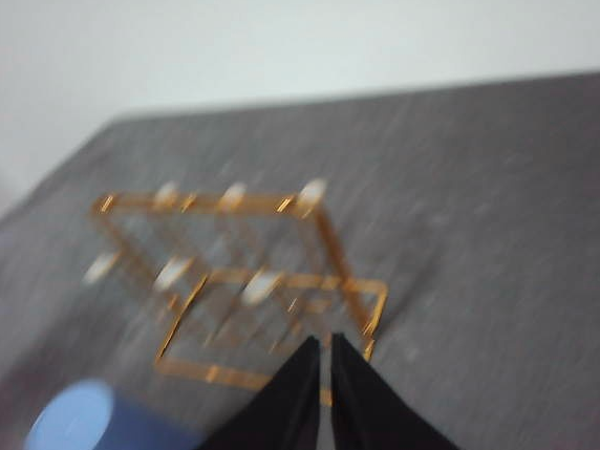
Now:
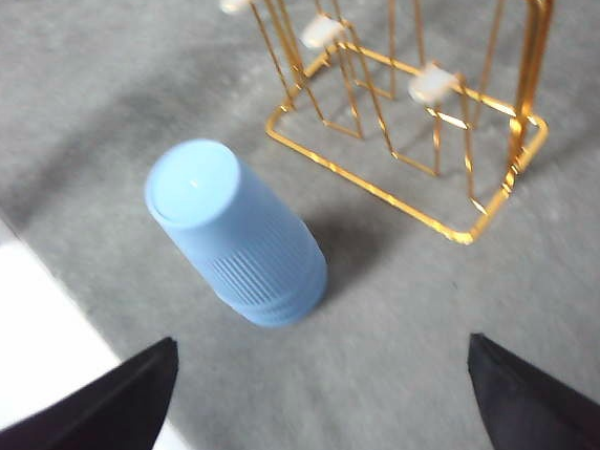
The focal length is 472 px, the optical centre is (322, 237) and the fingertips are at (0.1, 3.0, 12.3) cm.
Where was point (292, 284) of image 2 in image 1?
out of view
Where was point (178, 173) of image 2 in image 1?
[55, 423]
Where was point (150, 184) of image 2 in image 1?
[28, 441]
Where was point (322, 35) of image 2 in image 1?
[171, 276]
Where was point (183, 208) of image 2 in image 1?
out of view
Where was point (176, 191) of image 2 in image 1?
[53, 440]
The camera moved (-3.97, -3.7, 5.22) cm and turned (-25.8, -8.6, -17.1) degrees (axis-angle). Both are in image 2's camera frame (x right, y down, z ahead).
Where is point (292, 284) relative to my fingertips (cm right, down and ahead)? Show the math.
Same point in image 1: out of view, so can't triangulate
Depth by eye ≈ 33.5 cm
Right of the camera = (x − centre x) × depth / focal length = (292 − 322) × 33.5 / 472 = -2.1 cm
Down from the camera = (y − centre y) × depth / focal length = (284 − 237) × 33.5 / 472 = 3.3 cm
From the fingertips = (right, down, depth) − fingertips = (-2.1, 3.3, 33.5) − (0.1, 3.0, 12.3) = (-2.2, 0.3, 21.2) cm
Between the fingers? no
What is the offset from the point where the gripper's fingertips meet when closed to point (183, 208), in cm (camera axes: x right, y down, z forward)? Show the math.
Same point in image 1: out of view, so can't triangulate
Depth by eye ≈ 25.9 cm
Right of the camera = (x − centre x) × depth / focal length = (183 − 322) × 25.9 / 472 = -7.6 cm
Down from the camera = (y − centre y) × depth / focal length = (208 − 237) × 25.9 / 472 = -1.6 cm
From the fingertips = (right, down, depth) − fingertips = (-7.6, -1.6, 25.9) − (0.1, 3.0, 12.3) = (-7.7, -4.6, 13.6) cm
Between the fingers? no
